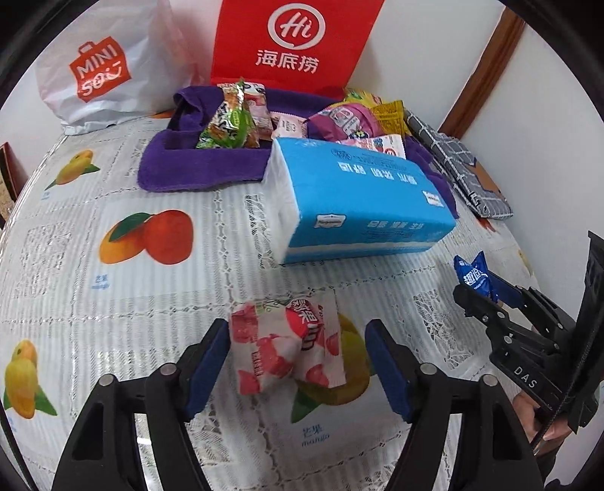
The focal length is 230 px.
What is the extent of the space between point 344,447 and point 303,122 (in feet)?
1.02

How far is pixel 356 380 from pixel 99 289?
0.608ft

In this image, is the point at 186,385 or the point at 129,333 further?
the point at 129,333

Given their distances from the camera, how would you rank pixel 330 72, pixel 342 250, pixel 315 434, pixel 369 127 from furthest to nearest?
pixel 330 72 → pixel 369 127 → pixel 342 250 → pixel 315 434

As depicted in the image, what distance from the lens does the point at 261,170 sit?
0.19m

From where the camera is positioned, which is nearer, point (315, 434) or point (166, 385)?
point (166, 385)

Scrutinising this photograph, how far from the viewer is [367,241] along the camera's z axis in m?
0.16

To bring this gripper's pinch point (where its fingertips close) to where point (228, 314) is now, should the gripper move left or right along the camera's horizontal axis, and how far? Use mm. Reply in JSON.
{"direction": "left", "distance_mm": 43}

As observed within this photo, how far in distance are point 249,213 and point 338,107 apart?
6.90 inches

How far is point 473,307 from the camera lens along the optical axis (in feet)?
0.45

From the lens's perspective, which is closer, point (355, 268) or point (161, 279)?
point (161, 279)

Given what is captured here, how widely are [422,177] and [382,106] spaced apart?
14.2 cm

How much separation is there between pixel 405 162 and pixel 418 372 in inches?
7.56

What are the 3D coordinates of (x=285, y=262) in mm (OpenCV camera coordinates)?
(-9, 0, 163)

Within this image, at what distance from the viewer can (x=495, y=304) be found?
123 millimetres

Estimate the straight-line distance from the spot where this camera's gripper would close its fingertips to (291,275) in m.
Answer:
0.04

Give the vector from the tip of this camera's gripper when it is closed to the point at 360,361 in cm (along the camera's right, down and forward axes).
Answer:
(4.2, 3.0, 0.9)

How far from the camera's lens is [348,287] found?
6.74 inches

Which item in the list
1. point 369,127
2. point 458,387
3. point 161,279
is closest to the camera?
point 458,387

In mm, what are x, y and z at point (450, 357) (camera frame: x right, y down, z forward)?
(129, 81, 153)

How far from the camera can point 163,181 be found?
0.16 meters

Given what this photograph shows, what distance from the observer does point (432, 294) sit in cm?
19.1

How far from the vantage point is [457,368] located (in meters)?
0.15

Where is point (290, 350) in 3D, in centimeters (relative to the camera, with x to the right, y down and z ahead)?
(-0.4, 4.2, 10.5)

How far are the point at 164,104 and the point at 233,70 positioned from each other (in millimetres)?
115

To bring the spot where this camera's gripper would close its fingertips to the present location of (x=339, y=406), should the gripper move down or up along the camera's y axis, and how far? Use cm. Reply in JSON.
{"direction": "down", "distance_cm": 5.2}

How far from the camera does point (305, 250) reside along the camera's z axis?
0.508 ft
